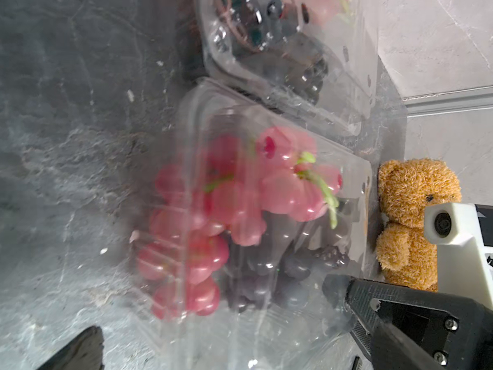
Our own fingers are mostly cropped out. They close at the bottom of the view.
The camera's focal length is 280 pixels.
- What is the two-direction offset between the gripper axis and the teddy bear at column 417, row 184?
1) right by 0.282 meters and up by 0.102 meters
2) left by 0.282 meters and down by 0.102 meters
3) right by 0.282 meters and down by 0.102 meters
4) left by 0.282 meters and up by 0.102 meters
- 3)
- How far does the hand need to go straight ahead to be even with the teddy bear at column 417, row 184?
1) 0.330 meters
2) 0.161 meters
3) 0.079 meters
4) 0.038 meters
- 1)
